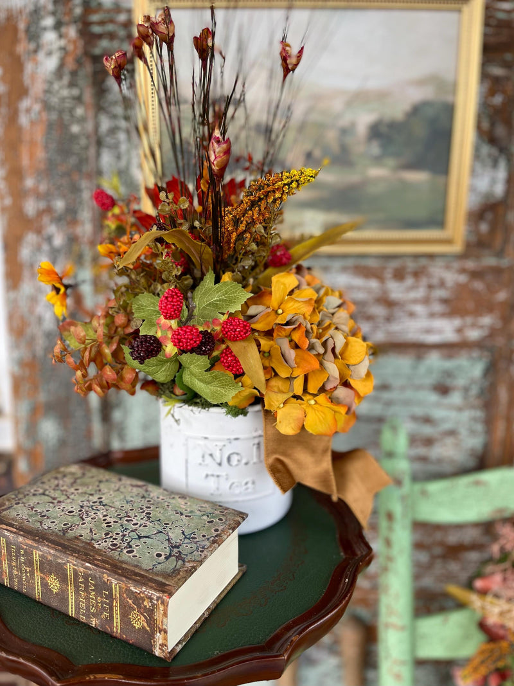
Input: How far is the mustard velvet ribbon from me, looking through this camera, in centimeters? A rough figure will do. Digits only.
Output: 77
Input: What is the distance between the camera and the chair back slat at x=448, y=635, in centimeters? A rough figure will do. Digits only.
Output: 113
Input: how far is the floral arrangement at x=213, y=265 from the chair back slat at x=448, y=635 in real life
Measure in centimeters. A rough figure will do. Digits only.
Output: 71
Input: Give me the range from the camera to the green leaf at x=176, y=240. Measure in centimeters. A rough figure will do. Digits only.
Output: 73
